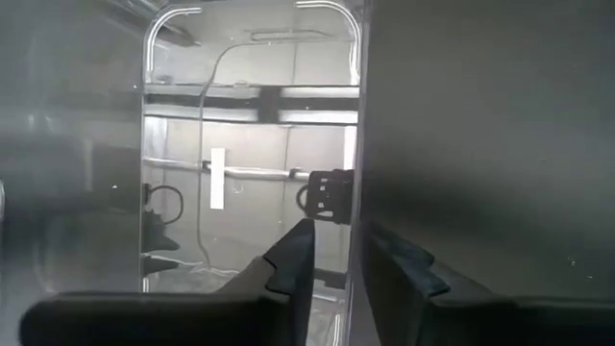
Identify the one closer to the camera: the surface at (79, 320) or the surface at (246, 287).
The surface at (79, 320)

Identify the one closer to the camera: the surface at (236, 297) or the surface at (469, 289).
The surface at (236, 297)

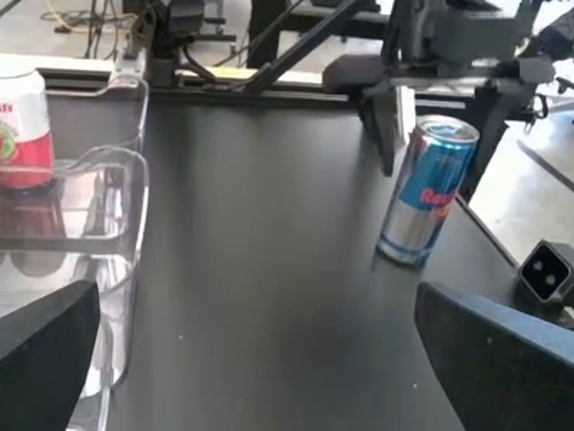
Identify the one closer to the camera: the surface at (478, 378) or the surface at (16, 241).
The surface at (478, 378)

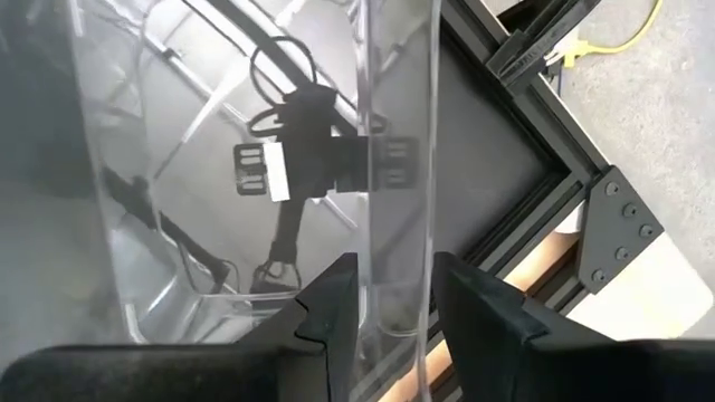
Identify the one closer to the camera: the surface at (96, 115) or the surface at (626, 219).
The surface at (96, 115)

